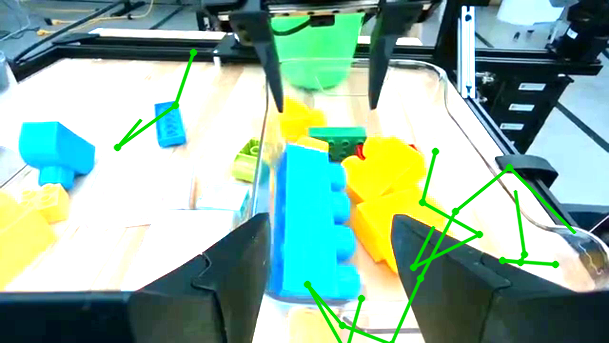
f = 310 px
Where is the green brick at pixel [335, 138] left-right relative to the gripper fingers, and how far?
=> 0.8 inches to the right
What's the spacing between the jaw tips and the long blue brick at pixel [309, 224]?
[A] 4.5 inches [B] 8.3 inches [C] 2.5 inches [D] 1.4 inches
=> [A] 4.5 inches
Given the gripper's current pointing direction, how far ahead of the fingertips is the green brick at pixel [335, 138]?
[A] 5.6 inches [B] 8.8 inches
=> [B] 8.8 inches
